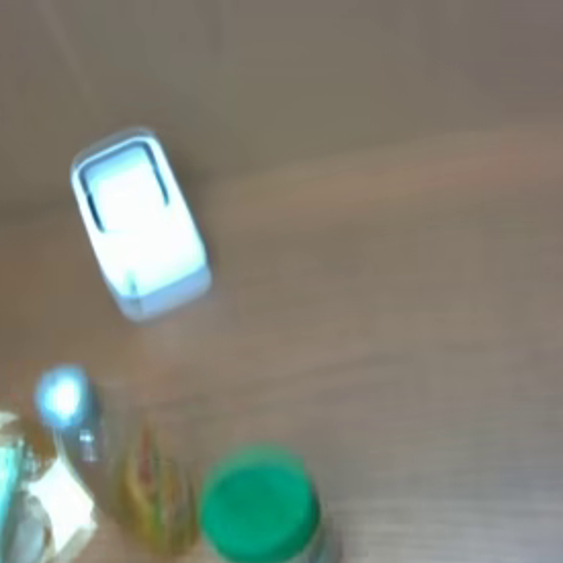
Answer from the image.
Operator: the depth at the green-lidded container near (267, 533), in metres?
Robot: Approx. 0.351 metres
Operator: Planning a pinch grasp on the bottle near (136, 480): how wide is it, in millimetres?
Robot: Approx. 49 millimetres
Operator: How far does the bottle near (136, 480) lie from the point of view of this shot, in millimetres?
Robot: Approx. 376 millimetres
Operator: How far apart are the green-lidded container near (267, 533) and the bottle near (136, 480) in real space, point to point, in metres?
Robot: Approx. 0.080 metres
